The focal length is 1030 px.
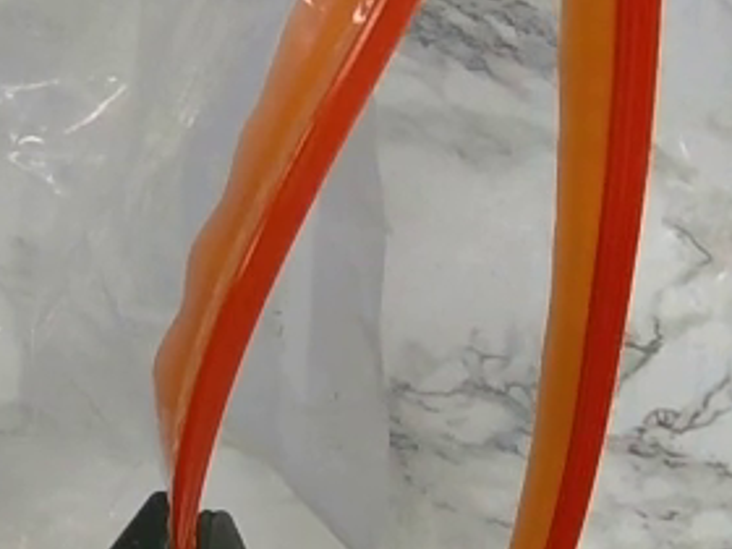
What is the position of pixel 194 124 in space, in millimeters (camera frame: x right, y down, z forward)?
(-48, -41, 288)

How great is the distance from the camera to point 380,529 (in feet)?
0.976

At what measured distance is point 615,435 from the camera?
0.307 meters

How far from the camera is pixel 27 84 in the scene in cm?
28.1

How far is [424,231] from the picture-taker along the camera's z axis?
29.8cm

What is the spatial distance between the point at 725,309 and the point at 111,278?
0.580 ft

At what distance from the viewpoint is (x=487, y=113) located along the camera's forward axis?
300mm

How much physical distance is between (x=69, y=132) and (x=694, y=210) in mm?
178

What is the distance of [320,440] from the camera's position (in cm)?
29.4

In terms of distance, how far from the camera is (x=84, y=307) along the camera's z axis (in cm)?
28.4

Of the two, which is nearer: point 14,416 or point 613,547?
point 14,416

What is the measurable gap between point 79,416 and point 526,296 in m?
0.133

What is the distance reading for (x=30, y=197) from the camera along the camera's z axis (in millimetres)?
281

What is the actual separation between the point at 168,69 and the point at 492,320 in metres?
0.115

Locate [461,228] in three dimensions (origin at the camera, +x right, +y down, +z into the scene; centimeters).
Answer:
(2.6, -1.2, 30.0)

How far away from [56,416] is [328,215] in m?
0.096

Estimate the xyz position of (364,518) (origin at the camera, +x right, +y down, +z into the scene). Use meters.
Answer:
(0.000, 0.071, 0.297)

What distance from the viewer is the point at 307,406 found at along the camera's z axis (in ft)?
0.964

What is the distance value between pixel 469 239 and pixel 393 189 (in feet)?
0.085
